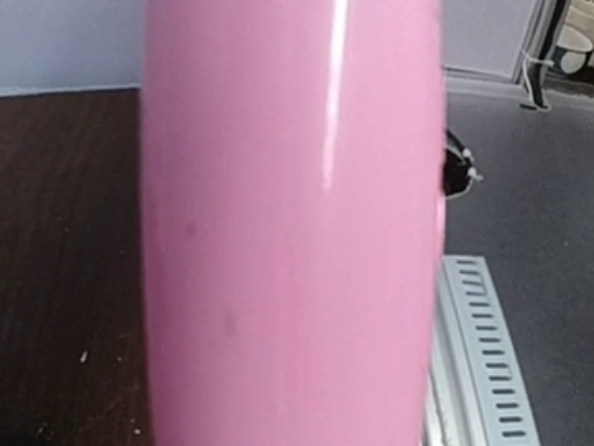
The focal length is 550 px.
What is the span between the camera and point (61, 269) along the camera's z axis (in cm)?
41.6

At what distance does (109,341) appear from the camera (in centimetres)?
37.0

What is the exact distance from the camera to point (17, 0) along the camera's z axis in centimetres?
59.1

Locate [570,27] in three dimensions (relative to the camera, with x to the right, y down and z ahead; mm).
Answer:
(408, -305, 739)

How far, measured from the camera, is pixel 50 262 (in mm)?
420

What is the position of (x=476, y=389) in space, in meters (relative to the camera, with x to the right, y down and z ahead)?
(0.126, 0.113, 0.359)

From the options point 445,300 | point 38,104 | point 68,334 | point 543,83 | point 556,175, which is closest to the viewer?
point 68,334

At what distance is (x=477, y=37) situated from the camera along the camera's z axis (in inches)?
26.03

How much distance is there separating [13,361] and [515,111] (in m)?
0.602

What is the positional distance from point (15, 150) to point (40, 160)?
0.041 m

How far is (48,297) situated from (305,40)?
0.400 metres

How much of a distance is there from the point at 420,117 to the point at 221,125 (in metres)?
0.020

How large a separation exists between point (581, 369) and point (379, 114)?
0.403 metres

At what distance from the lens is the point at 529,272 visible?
1.463 ft

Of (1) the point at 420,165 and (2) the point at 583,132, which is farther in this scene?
(2) the point at 583,132

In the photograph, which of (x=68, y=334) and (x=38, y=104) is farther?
(x=38, y=104)

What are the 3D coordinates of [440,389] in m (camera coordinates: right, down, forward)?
(0.099, 0.112, 0.359)

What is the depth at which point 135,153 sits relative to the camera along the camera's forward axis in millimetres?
530

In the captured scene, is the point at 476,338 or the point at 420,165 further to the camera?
the point at 476,338

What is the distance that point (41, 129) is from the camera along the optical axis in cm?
55.8

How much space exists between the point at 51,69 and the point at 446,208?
518 millimetres

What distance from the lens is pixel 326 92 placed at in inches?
1.98

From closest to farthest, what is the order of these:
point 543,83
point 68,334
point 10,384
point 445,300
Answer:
point 10,384
point 68,334
point 445,300
point 543,83
